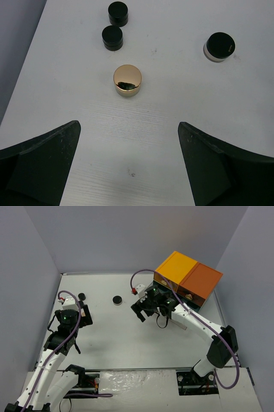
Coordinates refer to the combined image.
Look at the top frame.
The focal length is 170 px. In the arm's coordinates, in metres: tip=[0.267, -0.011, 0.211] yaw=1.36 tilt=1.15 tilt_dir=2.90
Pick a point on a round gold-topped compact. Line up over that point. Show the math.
Round gold-topped compact: at (127, 79)
Where the gripper would land: (127, 139)
Offset right in the picture ≈ -0.003 m
Offset up in the picture ≈ 0.108 m
Picture right, in the arm's axes = (cos(yaw), sin(yaw)) = (cos(1.36), sin(1.36)) = (0.209, 0.978)
Picture up, in the arm's axes = (-sin(yaw), cos(yaw)) = (-0.978, 0.209)
Move = offset right × picture right + offset up × picture up = -0.003 × (0.209, 0.978) + 0.108 × (-0.978, 0.209) = (-0.106, 0.020) m
Target = tip + move = (0.267, -0.011) + (-0.106, 0.020) = (0.161, 0.009) m
Length of the move = √((-0.106)² + 0.020²) = 0.108 m
Lined up already (within 0.02 m)? 0.108 ≥ 0.02, so no
